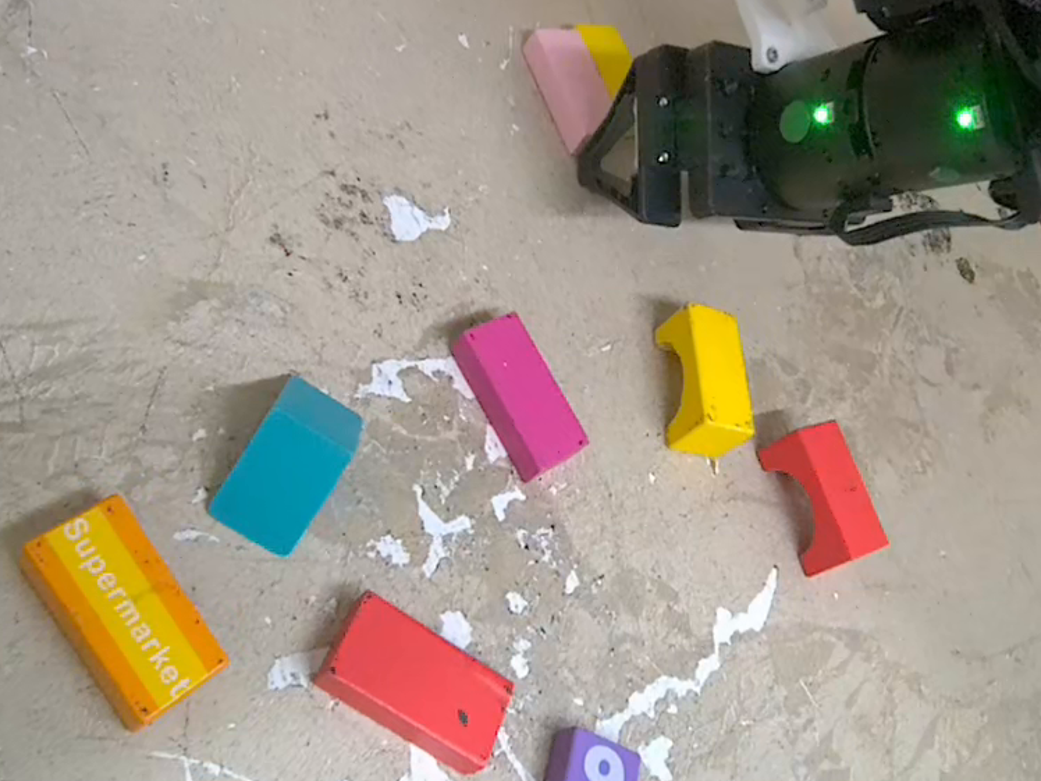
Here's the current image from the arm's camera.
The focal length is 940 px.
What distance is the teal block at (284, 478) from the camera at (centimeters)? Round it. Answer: 30 cm
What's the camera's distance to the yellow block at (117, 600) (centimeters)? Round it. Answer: 26 cm
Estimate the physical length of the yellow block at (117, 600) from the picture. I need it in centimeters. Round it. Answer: 6 cm
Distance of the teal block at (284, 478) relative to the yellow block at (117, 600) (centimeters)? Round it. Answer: 6 cm
